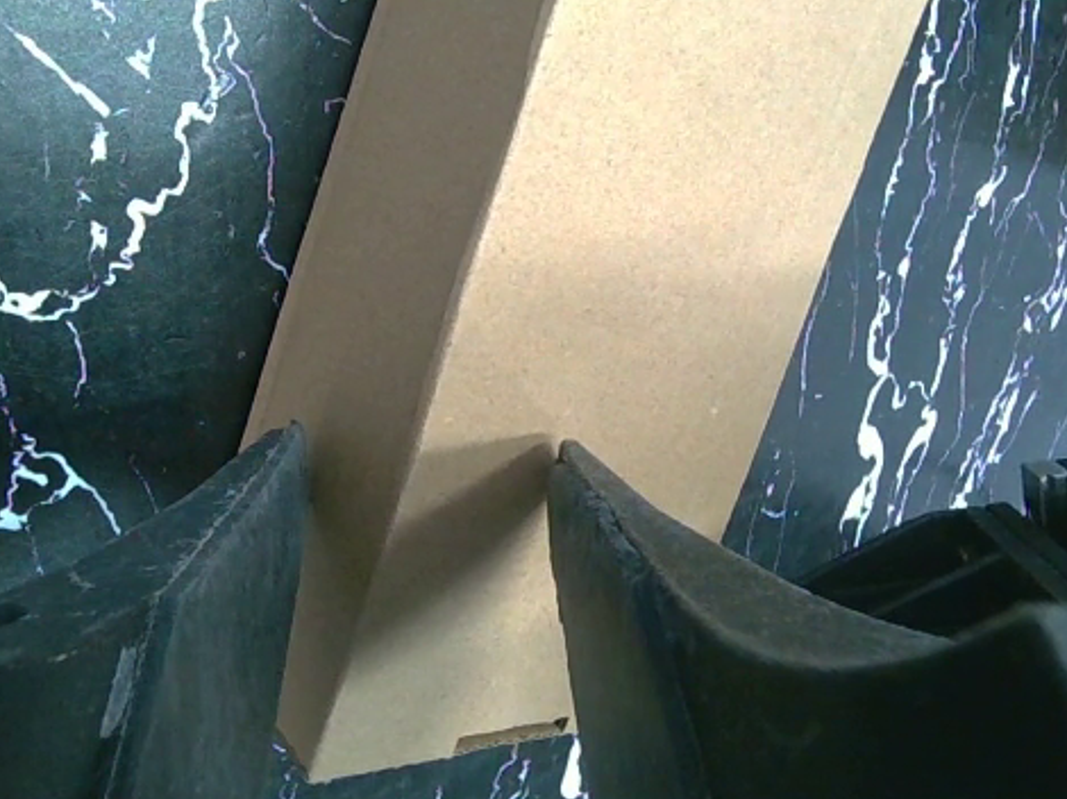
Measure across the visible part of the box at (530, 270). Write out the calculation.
Real span ≈ 9.9 cm
Edge pixels: (319, 201), (788, 354)
Apparent span = √((788 - 319)² + (354 - 201)²) = 493 px
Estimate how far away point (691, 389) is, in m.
0.166
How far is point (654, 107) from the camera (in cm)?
14.0
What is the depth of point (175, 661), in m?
0.076
